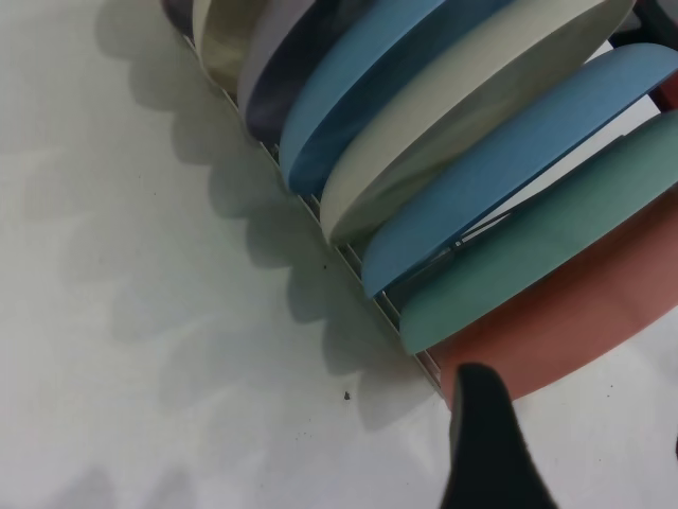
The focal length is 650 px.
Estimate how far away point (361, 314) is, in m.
0.38
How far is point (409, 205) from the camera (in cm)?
29.4
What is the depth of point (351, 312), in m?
0.38
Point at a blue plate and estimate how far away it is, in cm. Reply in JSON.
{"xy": [521, 148], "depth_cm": 25.8}
